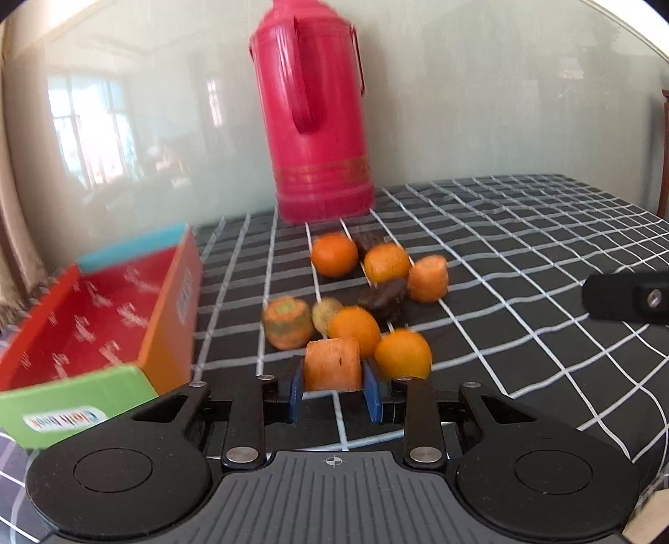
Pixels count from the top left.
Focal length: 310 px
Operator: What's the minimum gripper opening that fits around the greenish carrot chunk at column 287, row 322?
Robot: 3.4 cm
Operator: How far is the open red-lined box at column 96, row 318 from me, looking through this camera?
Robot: 28.0 cm
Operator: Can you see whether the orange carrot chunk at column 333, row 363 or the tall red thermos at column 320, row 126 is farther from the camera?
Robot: the tall red thermos
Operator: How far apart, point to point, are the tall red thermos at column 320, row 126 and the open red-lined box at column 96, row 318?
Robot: 35.9 cm
